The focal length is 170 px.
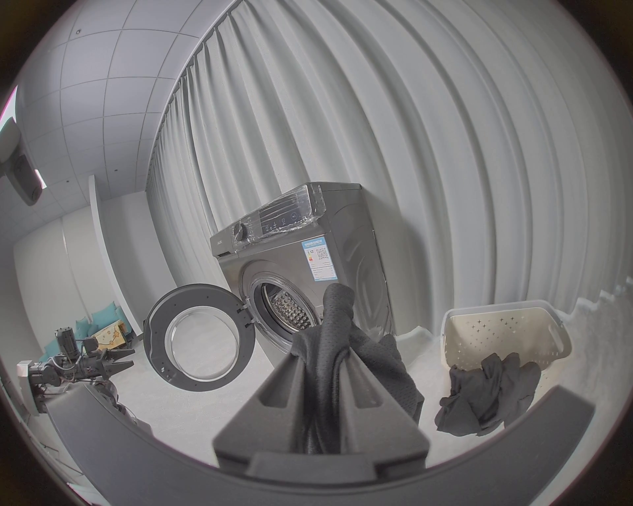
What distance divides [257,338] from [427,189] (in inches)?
40.65

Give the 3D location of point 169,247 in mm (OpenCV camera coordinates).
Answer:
(-2824, -106, 2650)

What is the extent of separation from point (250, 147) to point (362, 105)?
27.92 inches

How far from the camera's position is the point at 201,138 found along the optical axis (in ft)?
3.75

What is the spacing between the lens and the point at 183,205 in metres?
1.69

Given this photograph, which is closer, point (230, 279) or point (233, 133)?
point (230, 279)

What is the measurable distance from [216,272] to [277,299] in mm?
1264

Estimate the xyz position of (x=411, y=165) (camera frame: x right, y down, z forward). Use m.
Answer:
(0.359, -0.336, 0.560)

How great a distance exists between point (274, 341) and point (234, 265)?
0.39m

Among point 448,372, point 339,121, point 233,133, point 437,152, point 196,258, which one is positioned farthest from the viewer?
point 196,258

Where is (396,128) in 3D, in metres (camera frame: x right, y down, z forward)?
(0.305, -0.481, 0.537)

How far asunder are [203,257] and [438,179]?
218.8 centimetres

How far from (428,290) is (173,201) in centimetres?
286.7

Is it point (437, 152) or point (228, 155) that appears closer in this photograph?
point (437, 152)

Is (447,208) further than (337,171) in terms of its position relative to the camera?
No

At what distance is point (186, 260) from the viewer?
7.208 feet

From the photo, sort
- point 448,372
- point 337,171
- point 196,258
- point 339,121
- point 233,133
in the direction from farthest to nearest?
point 196,258
point 233,133
point 337,171
point 339,121
point 448,372

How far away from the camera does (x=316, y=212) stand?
1.247 ft

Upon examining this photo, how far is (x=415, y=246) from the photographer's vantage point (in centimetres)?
70.6

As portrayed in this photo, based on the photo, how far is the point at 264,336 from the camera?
74.1cm

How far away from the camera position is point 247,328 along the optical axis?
0.69 meters

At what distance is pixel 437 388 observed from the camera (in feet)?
1.60

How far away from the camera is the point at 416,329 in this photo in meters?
0.86
